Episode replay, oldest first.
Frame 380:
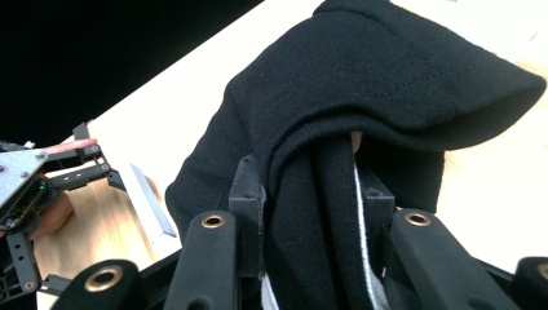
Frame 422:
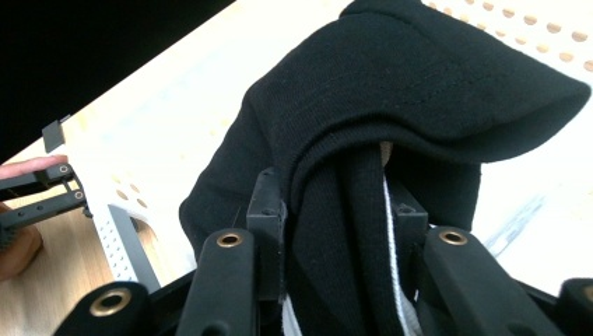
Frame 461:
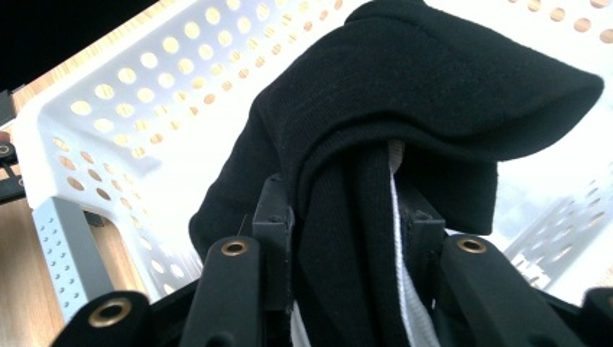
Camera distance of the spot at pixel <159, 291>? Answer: 13.6 cm.
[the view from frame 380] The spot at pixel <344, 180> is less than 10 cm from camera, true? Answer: Yep.
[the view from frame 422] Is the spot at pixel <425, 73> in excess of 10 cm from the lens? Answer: Nope.
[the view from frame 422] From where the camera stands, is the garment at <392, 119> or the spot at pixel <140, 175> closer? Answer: The garment at <392, 119>.
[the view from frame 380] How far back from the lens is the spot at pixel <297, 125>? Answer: 7.2 cm.
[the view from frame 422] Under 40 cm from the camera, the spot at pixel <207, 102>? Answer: Yep.
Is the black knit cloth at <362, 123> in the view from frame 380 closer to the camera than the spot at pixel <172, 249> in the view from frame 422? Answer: Yep.
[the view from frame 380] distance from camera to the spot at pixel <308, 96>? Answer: 7.4 cm.
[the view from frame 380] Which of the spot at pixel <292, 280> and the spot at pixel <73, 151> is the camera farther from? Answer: The spot at pixel <73, 151>.
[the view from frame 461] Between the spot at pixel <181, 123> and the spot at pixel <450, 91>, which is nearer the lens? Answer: The spot at pixel <450, 91>.
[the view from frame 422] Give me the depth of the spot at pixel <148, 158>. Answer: 23.1 cm.
